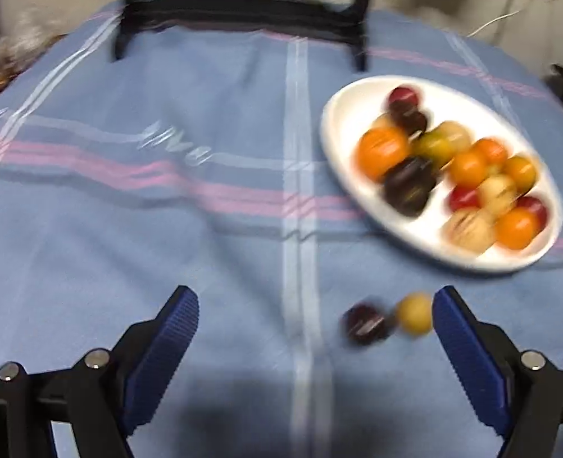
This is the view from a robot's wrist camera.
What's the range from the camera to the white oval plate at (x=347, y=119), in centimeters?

It's 31.7 cm away.

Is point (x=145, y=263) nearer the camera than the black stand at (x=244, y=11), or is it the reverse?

Point (x=145, y=263) is closer.

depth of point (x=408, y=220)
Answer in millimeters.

It's about 265 mm away.

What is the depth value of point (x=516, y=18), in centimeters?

Approximately 86.1 cm.

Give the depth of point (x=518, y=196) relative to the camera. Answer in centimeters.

Depth: 26.5 cm.

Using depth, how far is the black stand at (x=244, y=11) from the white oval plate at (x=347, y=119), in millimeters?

I get 252 mm.

